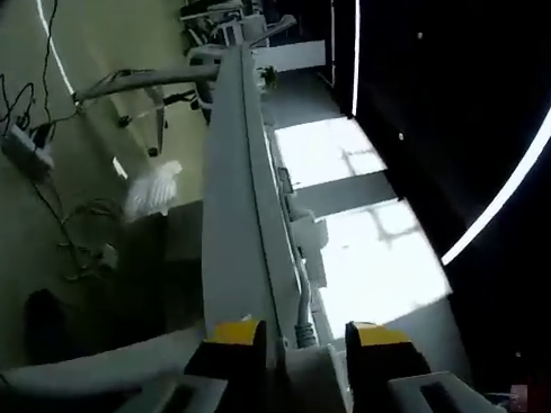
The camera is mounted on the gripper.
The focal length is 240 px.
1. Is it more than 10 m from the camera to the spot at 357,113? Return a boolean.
False
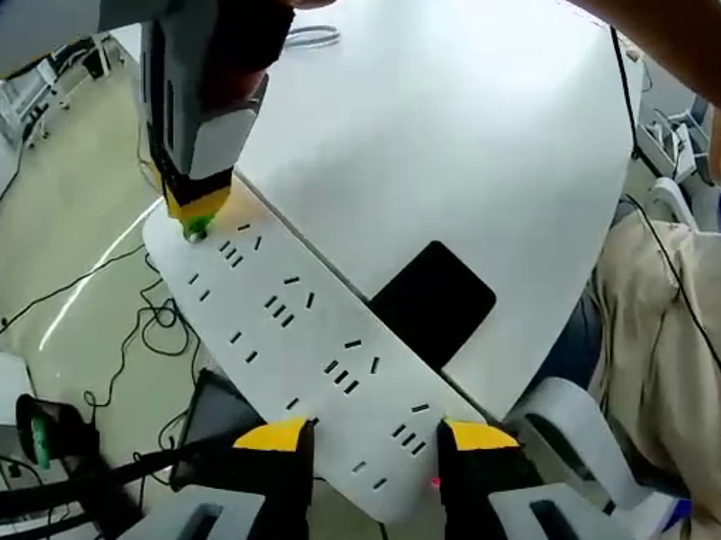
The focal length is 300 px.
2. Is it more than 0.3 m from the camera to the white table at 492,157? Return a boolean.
False
